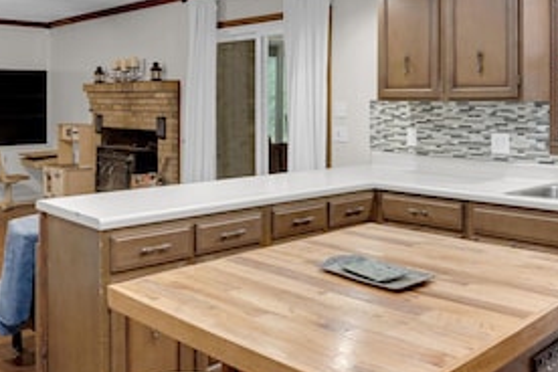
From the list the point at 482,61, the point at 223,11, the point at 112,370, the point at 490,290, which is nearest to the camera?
the point at 490,290

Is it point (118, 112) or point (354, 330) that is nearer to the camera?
point (354, 330)

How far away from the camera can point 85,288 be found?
9.29ft

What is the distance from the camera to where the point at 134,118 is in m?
7.23

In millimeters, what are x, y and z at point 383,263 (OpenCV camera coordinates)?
(301, 219, 1766)

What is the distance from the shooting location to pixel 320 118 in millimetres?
4670

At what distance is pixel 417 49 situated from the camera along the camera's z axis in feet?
12.0

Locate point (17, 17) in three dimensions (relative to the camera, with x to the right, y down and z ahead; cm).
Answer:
(-336, -228, 901)

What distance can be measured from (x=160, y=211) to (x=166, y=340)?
21.3 inches

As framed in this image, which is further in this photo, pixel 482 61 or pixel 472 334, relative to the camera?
pixel 482 61

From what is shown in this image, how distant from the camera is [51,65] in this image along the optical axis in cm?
982

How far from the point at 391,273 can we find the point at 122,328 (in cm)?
147

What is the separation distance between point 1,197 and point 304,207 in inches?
291

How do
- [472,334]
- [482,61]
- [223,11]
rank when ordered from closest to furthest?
[472,334], [482,61], [223,11]

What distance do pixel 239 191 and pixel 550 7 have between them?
6.66ft

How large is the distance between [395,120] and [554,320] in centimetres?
301

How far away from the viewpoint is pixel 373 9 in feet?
13.9

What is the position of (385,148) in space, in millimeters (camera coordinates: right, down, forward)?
(756, -262, 4323)

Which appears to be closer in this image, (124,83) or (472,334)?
(472,334)

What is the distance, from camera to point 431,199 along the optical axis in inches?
130

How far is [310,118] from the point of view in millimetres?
4718

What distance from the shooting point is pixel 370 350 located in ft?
4.00

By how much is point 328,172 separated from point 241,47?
7.14ft
